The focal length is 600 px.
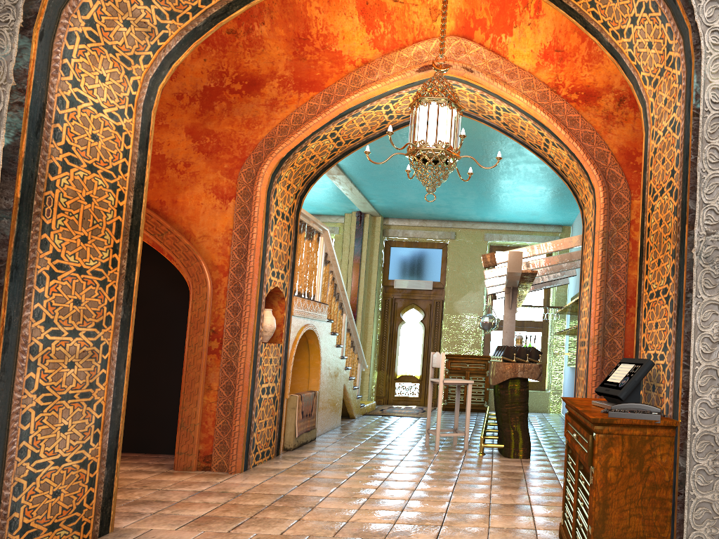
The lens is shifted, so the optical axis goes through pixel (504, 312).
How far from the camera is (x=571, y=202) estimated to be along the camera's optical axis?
12061 mm

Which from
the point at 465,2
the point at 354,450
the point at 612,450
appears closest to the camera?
the point at 612,450

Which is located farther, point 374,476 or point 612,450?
point 374,476

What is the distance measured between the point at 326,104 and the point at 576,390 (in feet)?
14.3

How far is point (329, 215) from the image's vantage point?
1419cm

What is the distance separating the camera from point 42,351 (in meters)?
3.42

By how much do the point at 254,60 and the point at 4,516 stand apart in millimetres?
5017

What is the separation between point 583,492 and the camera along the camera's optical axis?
12.1 ft

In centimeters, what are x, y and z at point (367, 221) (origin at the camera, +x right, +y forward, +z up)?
(-315, 1370, 208)

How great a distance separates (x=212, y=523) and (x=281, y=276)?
330cm

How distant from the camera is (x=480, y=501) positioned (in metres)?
5.44

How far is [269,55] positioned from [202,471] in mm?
4461

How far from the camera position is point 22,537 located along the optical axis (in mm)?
3358

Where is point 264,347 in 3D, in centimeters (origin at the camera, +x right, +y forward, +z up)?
(-266, 665, -39)

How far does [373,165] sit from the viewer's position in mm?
10159

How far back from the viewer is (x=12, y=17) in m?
3.14

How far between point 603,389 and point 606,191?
3125mm

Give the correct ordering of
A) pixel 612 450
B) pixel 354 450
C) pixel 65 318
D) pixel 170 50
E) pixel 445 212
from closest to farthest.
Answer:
pixel 612 450 → pixel 65 318 → pixel 170 50 → pixel 354 450 → pixel 445 212

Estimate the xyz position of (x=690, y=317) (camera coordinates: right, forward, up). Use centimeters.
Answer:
(98, 315, -3)

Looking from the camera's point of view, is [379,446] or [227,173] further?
[379,446]

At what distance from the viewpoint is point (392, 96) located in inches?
265

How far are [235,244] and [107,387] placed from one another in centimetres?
265

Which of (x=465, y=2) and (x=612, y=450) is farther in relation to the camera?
(x=465, y=2)
